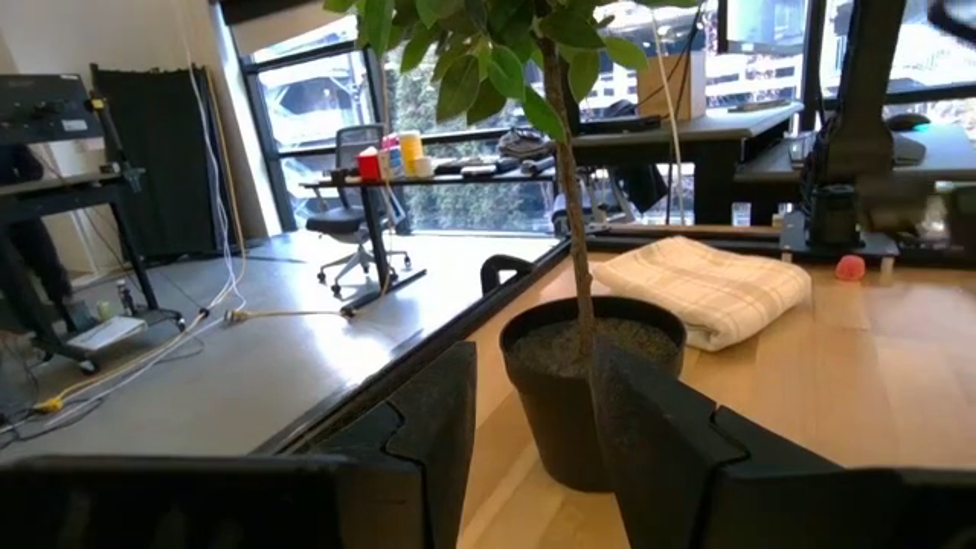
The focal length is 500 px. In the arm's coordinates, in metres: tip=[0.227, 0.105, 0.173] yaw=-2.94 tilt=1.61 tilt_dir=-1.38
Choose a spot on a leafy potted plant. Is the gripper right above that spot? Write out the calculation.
Leafy potted plant: at (485, 35)
Where the gripper would land: below the image
Offset right in the image ~ -0.004 m
Offset up in the image ~ 0.134 m
Image right, in the arm's axes = (cos(yaw), sin(yaw)) = (cos(-2.94), sin(-2.94)) = (-0.980, -0.200)
Image up, in the arm's axes = (-sin(yaw), cos(yaw)) = (0.200, -0.980)
Move = offset right * image right + offset up * image up = -0.004 * (-0.980, -0.200) + 0.134 * (0.200, -0.980) = (0.031, -0.131) m
Goal = tip + move = (0.227, 0.105) + (0.031, -0.131) = (0.258, -0.026) m
Distance to move = sqrt(0.031**2 + (-0.131)**2) = 0.135 m
Lined up (within 0.02 m)? 0.135 >= 0.02, so no
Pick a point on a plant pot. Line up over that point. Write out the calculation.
Plant pot: at (551, 383)
Where the gripper would land: below the image
Offset right in the image ~ 0.014 m
Offset up in the image ~ 0.153 m
Image right, in the arm's axes = (cos(yaw), sin(yaw)) = (cos(-2.94), sin(-2.94)) = (-0.980, -0.200)
Image up, in the arm's axes = (-sin(yaw), cos(yaw)) = (0.200, -0.980)
Move = offset right * image right + offset up * image up = 0.014 * (-0.980, -0.200) + 0.153 * (0.200, -0.980) = (0.017, -0.153) m
Goal = tip + move = (0.227, 0.105) + (0.017, -0.153) = (0.244, -0.048) m
Distance to move = sqrt(0.017**2 + (-0.153)**2) = 0.154 m
Lined up before moving (within 0.02 m)? 0.154 >= 0.02, so no
